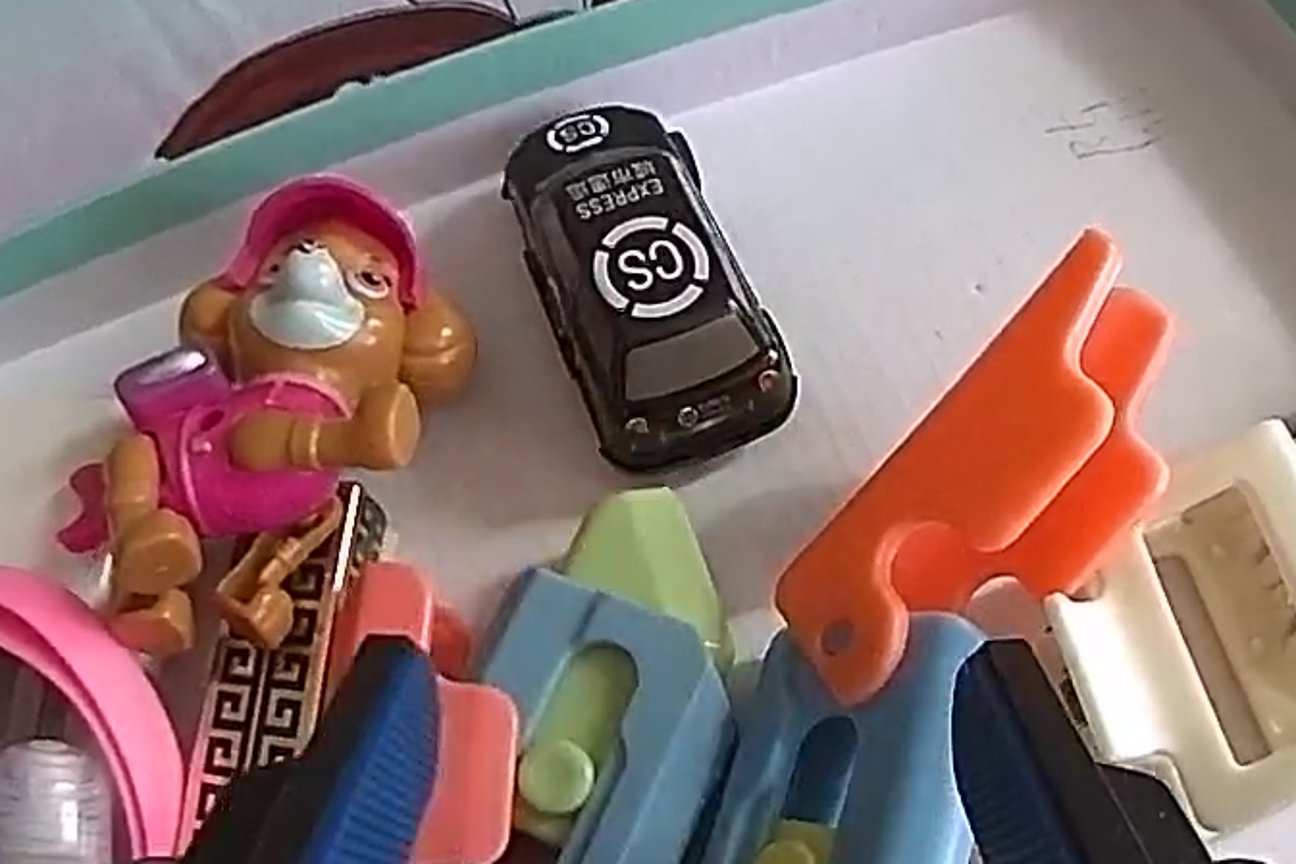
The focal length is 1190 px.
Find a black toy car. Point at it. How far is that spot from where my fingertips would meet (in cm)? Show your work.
Where the fingertips would meet: at (693, 679), depth ≈ 12.9 cm
Black toy car: at (678, 360), depth ≈ 17.6 cm
Forward = object depth − fingertip depth = 17.6 − 12.9 = 4.7 cm
Right of the fingertips ≈ -0.2 cm
Down from the fingertips ≈ -3.5 cm
Straight-line distance = √(forward² + right² + down²) = √(4.7² + (-0.2)² + (-3.5)²) = 5.9 cm
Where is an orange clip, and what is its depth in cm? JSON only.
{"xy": [1021, 474], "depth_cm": 14.4}
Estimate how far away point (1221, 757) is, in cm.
13.6
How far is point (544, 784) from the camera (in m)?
0.150
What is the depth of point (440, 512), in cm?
19.1
